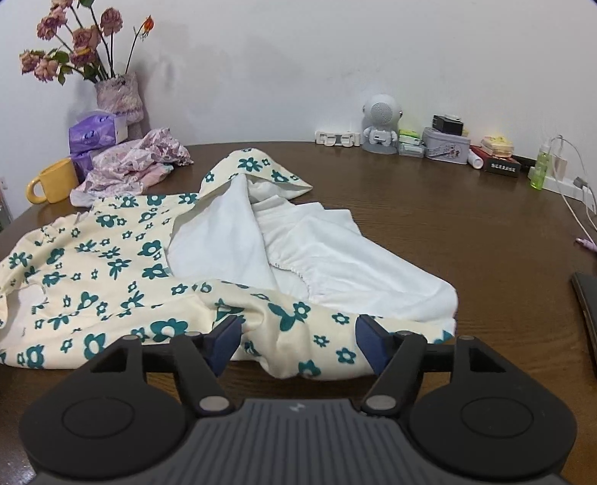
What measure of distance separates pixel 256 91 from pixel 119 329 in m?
0.63

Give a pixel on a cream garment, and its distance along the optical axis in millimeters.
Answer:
(108, 260), 267 millimeters

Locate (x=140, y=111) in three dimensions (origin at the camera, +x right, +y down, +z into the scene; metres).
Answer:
(-0.433, -0.365, 0.642)

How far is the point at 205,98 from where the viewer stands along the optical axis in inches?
25.50

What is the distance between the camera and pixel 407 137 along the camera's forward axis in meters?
0.57

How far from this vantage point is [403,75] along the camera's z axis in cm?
54.5

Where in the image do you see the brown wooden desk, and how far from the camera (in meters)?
(471, 237), 0.310 meters

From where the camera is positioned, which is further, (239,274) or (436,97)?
(436,97)

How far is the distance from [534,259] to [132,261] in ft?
1.56

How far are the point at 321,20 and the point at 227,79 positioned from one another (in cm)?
27.1

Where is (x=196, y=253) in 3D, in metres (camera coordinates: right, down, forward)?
(-0.106, 0.011, 0.285)

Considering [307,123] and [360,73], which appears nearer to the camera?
[360,73]

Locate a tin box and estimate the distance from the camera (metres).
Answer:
[446,144], 0.540 metres

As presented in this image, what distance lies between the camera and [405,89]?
561mm

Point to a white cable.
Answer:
(573, 213)

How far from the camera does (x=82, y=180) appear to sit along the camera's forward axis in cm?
54.7

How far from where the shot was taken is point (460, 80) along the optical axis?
0.52m

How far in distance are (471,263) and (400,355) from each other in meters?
0.24

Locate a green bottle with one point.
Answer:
(542, 167)

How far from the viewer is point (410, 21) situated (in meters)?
0.46

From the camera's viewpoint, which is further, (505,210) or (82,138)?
(82,138)

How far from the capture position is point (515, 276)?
247 mm
